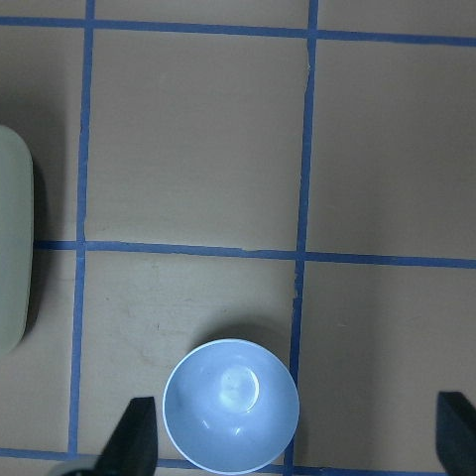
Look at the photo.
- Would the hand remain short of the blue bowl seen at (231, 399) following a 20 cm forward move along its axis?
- yes
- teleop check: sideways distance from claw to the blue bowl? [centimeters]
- 4.4 cm left
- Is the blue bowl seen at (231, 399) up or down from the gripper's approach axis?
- down
